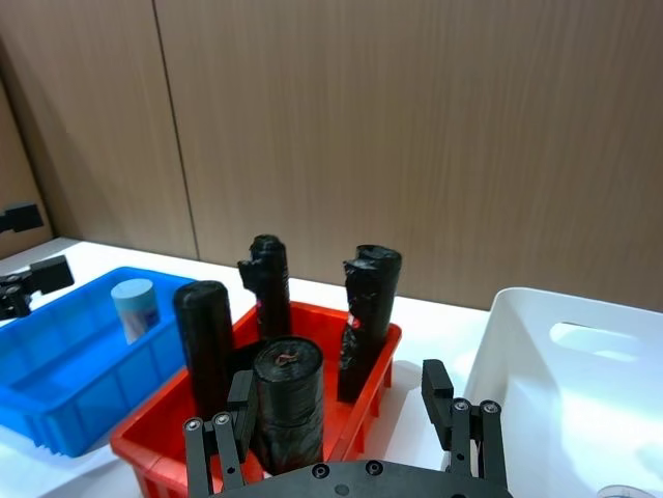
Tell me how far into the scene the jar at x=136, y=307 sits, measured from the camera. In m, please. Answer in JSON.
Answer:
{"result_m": 0.494}
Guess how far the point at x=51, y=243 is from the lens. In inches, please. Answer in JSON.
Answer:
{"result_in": 33.9}
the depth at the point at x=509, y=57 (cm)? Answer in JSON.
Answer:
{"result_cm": 46.4}
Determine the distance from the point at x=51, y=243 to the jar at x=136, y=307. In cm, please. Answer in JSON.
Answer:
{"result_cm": 51.9}
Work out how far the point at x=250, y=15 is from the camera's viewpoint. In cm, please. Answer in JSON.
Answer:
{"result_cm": 55.6}
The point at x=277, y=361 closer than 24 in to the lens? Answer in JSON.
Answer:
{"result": true}
